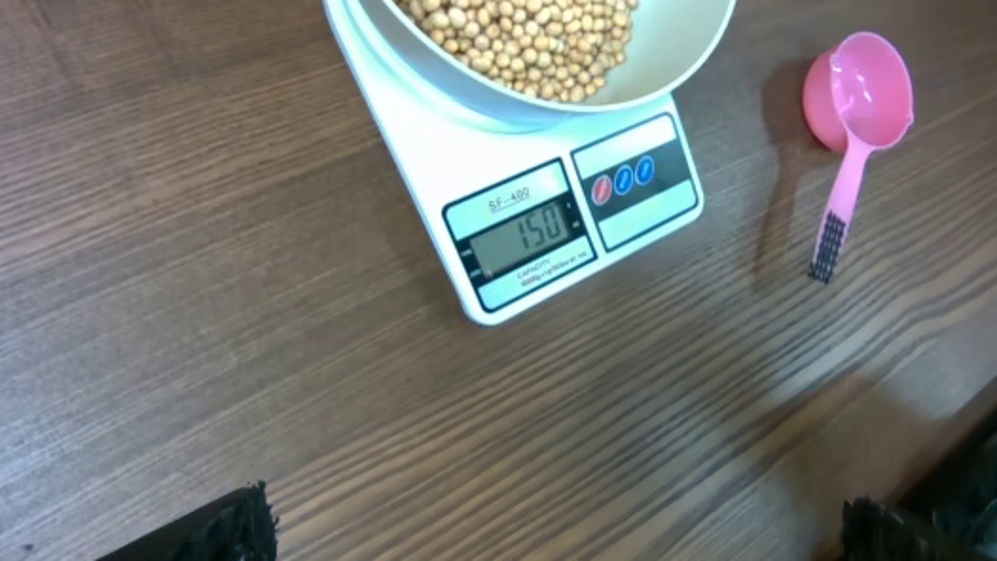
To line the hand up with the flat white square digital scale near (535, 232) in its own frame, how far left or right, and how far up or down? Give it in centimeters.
left: 1.9 cm, then down: 2.8 cm
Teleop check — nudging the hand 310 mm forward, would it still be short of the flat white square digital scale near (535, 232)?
nope
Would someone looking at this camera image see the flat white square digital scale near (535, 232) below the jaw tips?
nope
